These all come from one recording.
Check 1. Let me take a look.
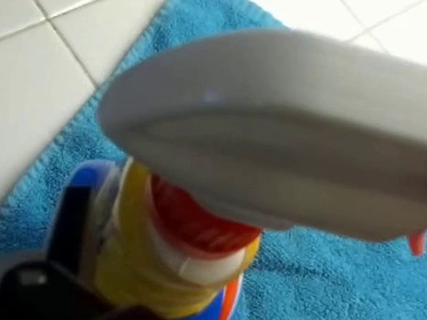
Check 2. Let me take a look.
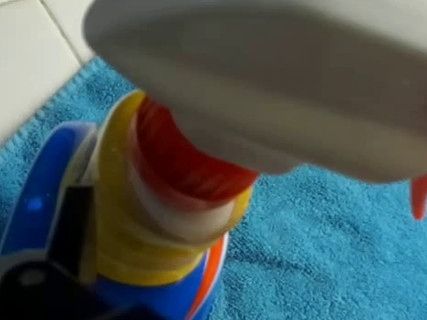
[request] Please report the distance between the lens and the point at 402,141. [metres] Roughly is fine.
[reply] 0.12
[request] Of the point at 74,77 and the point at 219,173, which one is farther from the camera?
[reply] point at 74,77
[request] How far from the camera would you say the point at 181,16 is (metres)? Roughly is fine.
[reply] 0.11
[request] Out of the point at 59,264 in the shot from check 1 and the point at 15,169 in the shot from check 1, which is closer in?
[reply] point at 59,264 in the shot from check 1
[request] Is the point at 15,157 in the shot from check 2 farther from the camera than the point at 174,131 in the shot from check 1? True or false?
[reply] True
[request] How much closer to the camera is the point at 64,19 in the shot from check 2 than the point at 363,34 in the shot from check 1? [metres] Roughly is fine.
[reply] 0.12
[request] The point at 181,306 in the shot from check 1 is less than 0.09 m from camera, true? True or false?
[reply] False
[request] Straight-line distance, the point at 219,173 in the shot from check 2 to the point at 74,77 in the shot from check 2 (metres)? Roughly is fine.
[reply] 0.27
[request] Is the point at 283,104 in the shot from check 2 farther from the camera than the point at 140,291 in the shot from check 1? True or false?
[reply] False
